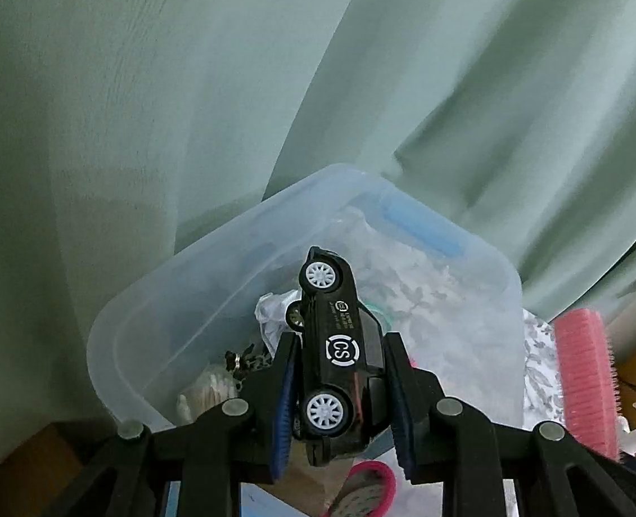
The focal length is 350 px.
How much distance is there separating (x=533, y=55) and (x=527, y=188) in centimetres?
19.1

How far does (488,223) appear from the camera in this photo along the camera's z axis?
480 mm

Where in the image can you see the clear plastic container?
(158, 294)

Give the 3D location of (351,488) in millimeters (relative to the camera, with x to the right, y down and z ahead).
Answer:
(25, 188, 236)

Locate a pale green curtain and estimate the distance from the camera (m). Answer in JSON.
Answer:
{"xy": [281, 36], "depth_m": 0.220}

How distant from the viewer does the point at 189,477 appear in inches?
2.18

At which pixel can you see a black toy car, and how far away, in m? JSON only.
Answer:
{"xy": [332, 358], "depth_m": 0.097}

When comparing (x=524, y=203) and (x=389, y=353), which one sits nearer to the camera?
(x=389, y=353)

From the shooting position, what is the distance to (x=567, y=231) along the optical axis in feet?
1.430

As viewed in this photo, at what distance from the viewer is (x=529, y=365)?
1.462 feet

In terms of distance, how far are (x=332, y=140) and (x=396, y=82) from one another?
0.112m

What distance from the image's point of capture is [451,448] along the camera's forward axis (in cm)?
6.7

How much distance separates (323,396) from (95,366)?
9.5 centimetres

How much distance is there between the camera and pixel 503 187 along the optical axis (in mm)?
434

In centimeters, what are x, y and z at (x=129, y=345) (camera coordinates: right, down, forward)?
(-8.8, 4.0, 14.0)

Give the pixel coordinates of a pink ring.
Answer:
(361, 501)

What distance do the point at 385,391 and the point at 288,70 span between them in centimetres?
26.0

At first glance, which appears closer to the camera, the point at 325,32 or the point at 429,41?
the point at 325,32

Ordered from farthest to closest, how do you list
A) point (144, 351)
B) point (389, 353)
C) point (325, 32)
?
point (325, 32), point (144, 351), point (389, 353)

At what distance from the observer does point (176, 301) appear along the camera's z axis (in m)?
0.171

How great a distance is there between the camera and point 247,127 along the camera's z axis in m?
0.279

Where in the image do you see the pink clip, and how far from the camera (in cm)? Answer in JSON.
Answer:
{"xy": [587, 379], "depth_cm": 10.2}
